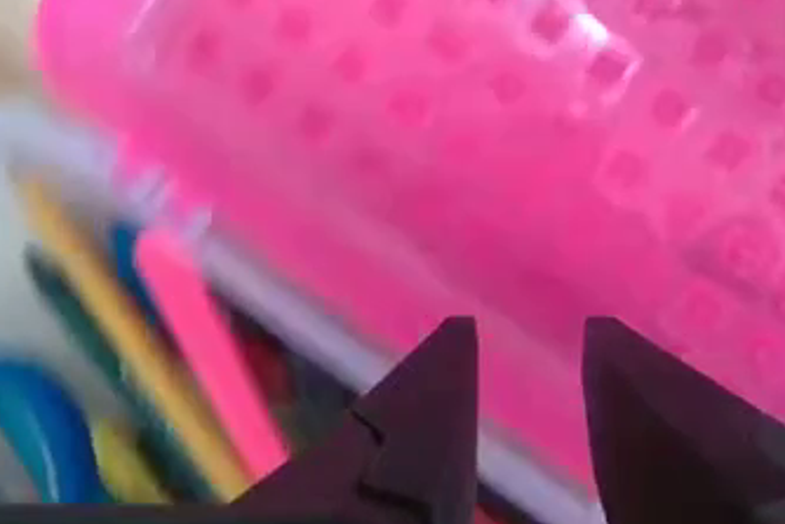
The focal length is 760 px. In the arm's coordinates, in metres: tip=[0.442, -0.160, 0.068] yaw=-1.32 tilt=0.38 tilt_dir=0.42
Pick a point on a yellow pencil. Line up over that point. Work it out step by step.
Yellow pencil: pixel (66, 243)
Spot straight below the gripper: (520, 298)
Error right in the image ≈ -0.103 m
Error up in the image ≈ 0.013 m
Image right, in the arm's axes = (cos(yaw), sin(yaw)) = (cos(-1.32), sin(-1.32)) = (0.248, -0.969)
Image up, in the arm's axes = (-sin(yaw), cos(yaw)) = (0.969, 0.248)
Move = error right * image right + error up * image up = -0.103 * (0.248, -0.969) + 0.013 * (0.969, 0.248) = (-0.013, 0.103) m
Target = tip + move = (0.442, -0.160) + (-0.013, 0.103) = (0.429, -0.057) m
Length of the move = sqrt((-0.013)^2 + 0.103^2) = 0.104 m
Lined up before moving (within 0.02 m)? 0.104 >= 0.02, so no
